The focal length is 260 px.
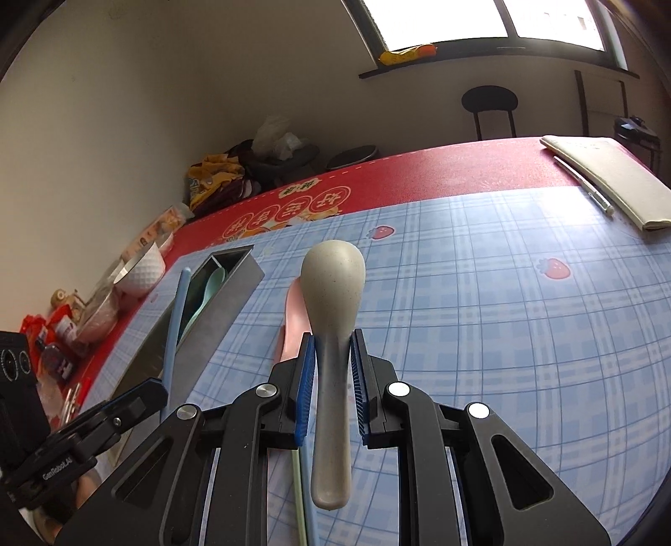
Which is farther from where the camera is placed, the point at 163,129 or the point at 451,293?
the point at 163,129

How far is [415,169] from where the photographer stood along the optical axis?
1.204 ft

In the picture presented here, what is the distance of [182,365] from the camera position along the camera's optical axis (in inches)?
8.07

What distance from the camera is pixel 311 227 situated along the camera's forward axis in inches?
13.78

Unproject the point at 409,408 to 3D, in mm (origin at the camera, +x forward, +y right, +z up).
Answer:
(65, 23, -37)

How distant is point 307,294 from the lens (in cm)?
13.0

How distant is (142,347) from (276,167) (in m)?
0.917

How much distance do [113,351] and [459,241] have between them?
23.71 inches

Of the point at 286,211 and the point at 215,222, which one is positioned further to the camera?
the point at 215,222

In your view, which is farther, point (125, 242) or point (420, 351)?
point (125, 242)

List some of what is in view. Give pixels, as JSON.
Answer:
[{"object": "notebook", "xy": [612, 181]}]

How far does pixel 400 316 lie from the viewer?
187mm

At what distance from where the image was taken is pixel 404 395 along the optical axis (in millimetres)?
71

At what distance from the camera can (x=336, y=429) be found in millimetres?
102

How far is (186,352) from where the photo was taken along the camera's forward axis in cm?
21.0

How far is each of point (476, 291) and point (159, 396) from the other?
226 mm

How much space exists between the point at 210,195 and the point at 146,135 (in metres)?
0.469

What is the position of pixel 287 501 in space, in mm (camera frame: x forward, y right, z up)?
(113, -26, -134)
